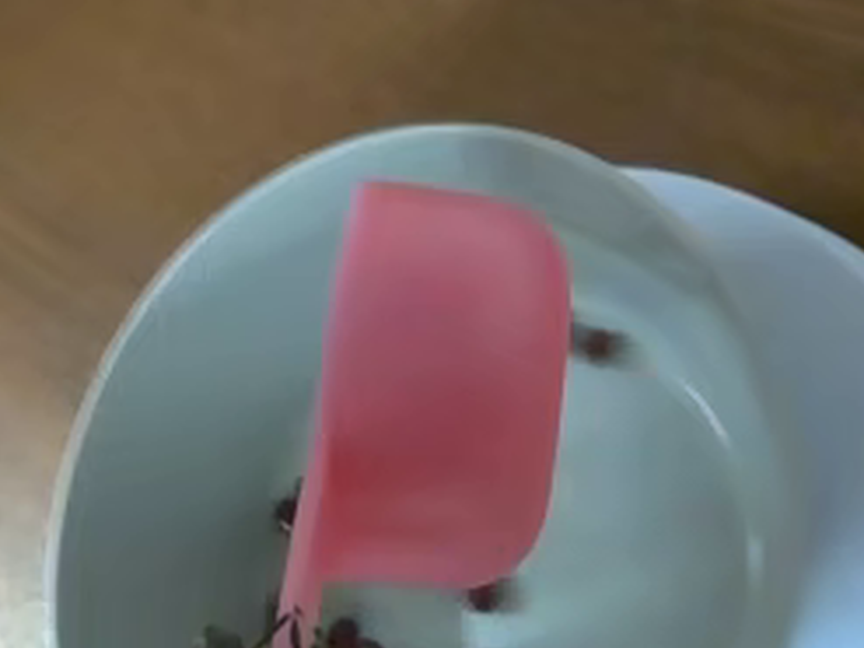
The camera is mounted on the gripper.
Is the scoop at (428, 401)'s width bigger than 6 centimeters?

No

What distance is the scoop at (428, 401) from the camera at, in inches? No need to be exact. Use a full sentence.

From the viewpoint of this photo, the scoop at (428, 401) is 4 inches away.

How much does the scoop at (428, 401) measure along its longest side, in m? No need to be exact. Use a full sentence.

From one end to the other, the scoop at (428, 401) is roughly 0.04 meters.

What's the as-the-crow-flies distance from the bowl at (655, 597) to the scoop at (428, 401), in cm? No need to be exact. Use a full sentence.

The distance separating the bowl at (655, 597) and the scoop at (428, 401) is roughly 9 centimeters.

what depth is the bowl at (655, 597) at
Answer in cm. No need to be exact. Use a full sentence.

The range from the camera to the bowl at (655, 597) is 17 centimeters.

